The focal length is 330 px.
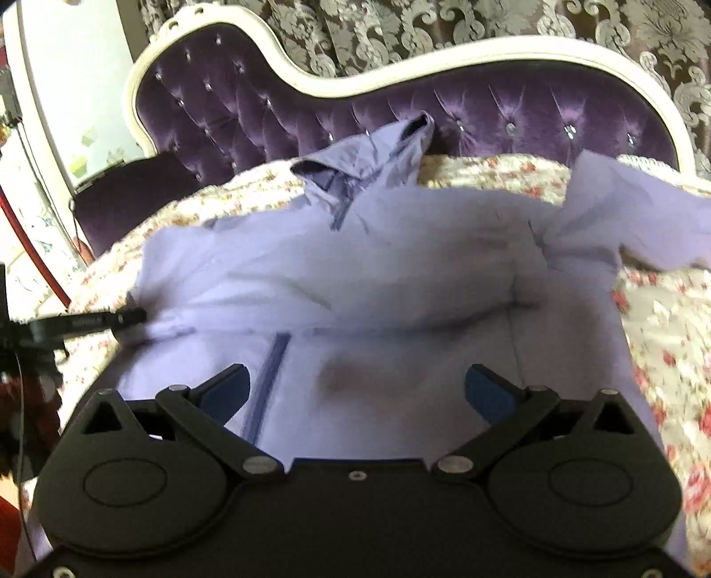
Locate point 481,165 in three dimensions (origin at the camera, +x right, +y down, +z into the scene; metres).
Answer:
(0.174, -0.181, 0.427)

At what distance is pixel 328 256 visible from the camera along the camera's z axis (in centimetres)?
28.8

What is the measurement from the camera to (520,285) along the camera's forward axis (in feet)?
0.65

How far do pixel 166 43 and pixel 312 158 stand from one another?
0.68 metres

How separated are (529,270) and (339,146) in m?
0.39

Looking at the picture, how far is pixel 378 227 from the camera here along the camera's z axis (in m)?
0.31

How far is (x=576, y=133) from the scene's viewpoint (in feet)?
1.19

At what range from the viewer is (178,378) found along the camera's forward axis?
198 mm

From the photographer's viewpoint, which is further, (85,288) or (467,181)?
(85,288)

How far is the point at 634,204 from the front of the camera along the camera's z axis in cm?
20.4

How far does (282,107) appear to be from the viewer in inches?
25.61

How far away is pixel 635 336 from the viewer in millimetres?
159

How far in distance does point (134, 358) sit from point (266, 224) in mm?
207

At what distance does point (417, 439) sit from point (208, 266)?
0.862ft

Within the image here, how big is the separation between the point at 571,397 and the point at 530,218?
187mm

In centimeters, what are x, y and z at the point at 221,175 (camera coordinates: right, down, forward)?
(-35.9, -30.2, 77.2)

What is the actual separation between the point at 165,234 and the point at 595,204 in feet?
1.46

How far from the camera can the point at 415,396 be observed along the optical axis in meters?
0.16

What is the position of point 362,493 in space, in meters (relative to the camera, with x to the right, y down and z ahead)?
(0.001, 0.035, 0.049)

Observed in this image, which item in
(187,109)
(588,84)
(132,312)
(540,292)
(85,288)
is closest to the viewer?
(540,292)

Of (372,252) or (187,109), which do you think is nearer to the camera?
(372,252)

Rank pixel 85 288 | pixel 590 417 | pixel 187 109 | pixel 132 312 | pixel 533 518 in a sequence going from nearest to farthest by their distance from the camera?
pixel 533 518 < pixel 590 417 < pixel 132 312 < pixel 85 288 < pixel 187 109

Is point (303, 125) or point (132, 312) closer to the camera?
point (132, 312)
